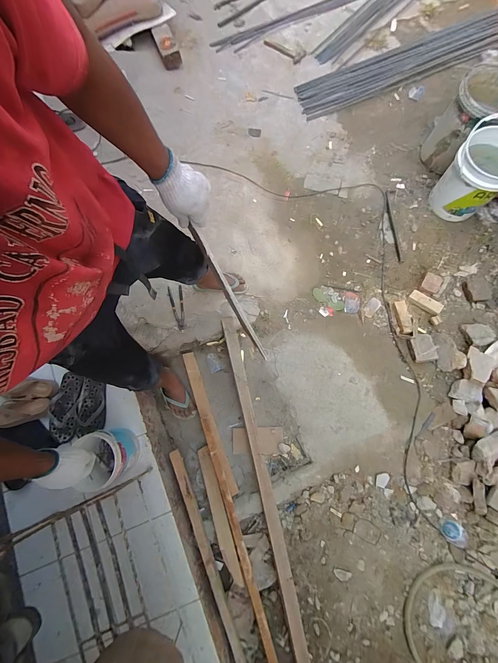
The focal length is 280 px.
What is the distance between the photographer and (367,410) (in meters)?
1.322

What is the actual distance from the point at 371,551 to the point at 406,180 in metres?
2.001

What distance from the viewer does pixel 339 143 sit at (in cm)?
182.5

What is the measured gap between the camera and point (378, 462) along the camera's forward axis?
1.261m

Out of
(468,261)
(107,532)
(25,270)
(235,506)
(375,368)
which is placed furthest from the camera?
(468,261)

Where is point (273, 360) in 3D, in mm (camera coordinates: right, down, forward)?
(125, 149, 1419)

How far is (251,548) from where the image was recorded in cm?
122.7

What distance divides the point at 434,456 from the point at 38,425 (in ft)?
5.650

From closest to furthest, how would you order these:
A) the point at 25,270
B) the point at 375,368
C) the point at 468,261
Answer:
1. the point at 25,270
2. the point at 375,368
3. the point at 468,261

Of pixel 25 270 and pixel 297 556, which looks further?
pixel 297 556

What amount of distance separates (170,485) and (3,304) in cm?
109.0

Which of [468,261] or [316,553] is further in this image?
[468,261]

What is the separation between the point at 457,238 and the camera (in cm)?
165.0

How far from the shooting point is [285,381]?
138.6 cm

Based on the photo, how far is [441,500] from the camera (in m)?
1.251

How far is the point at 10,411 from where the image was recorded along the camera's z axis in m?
1.096

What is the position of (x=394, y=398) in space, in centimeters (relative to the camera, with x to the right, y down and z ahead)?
(70.2, 32.3, 134.7)

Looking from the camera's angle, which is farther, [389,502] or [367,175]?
[367,175]

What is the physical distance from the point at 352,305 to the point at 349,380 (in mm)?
431

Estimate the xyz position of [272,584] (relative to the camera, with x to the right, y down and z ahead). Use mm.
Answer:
(99, 1080, 1193)

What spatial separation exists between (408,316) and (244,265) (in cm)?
92.2

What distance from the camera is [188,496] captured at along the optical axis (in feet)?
3.709

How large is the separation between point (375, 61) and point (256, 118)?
3.167 ft
